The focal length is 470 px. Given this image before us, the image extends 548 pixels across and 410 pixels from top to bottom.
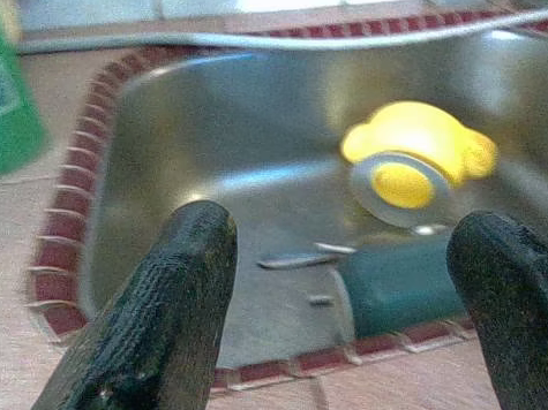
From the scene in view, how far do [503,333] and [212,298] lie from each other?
5.2 cm

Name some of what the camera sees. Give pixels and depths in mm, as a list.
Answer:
- yellow cup (408,127): 393 mm
- metal utensil (295,259): 412 mm

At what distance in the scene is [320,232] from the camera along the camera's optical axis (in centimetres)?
44.0

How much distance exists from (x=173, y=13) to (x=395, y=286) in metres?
0.334

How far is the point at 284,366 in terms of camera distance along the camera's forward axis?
0.496 feet

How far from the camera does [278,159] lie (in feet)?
1.536

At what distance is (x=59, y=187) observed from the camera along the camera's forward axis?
0.798 feet

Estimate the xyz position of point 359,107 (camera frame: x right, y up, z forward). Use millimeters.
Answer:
(83, 95, 450)

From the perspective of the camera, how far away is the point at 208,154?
438 millimetres

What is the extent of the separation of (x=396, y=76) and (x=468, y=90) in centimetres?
8.2

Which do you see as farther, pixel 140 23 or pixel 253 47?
pixel 140 23

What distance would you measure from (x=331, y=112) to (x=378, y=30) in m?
0.086

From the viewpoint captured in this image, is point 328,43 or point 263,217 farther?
point 263,217

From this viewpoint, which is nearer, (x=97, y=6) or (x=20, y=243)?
(x=20, y=243)

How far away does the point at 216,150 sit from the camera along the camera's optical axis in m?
0.440

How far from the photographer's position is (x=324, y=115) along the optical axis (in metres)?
0.449

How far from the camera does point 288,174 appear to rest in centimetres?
47.2

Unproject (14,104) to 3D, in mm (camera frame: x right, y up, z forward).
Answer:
(-130, 51, 244)
